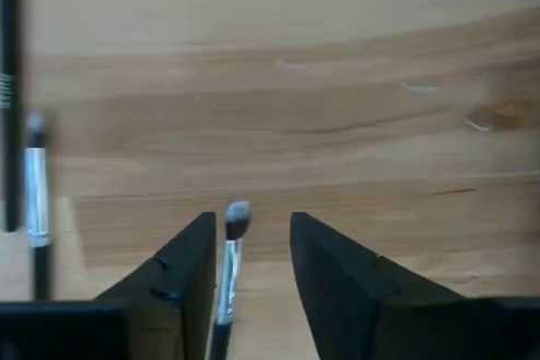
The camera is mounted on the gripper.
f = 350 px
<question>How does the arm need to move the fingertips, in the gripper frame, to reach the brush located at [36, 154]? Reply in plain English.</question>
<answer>In the tool frame, the brush located at [36, 154] is offset from the fingertips by 3 inches to the left, 1 inch up and 1 inch forward.</answer>
